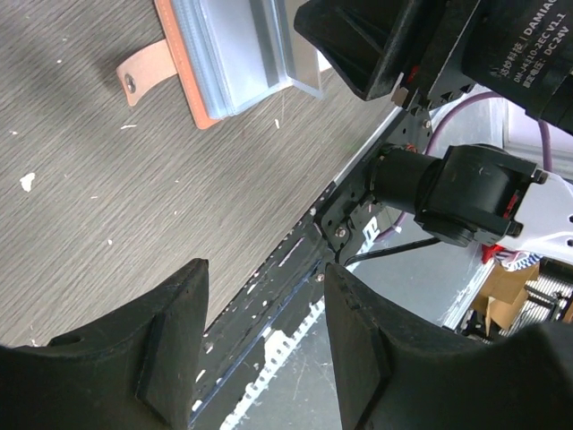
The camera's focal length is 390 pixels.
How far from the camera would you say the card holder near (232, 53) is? 0.251 m.
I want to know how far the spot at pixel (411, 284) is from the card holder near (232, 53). 0.470 m.
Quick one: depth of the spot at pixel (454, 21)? 0.151 m.
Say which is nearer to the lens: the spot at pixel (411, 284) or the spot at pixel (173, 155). The spot at pixel (173, 155).
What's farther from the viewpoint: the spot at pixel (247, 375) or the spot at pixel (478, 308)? The spot at pixel (478, 308).
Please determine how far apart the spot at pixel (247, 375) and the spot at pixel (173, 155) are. 0.245 m.
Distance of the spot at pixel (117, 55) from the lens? 0.219 m.
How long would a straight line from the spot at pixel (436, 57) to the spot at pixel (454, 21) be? 0.014 m.
